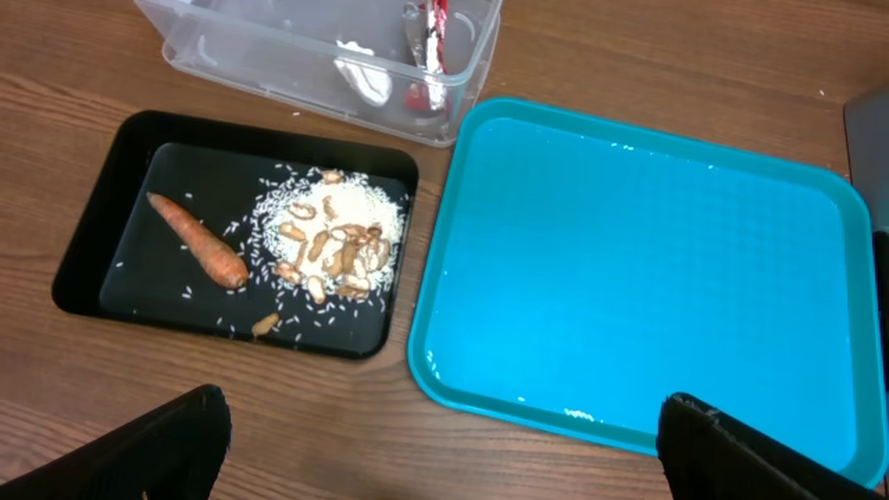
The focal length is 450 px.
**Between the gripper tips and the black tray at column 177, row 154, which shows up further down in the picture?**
The gripper tips.

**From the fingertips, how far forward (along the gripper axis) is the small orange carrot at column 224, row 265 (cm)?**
26.3

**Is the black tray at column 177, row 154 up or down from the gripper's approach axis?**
down

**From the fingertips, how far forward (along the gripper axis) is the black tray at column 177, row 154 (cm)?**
35.5

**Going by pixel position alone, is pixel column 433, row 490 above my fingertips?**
No.

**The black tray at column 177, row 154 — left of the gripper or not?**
Yes.

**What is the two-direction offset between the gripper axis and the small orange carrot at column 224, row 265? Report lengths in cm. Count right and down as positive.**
-18.7, 10.5

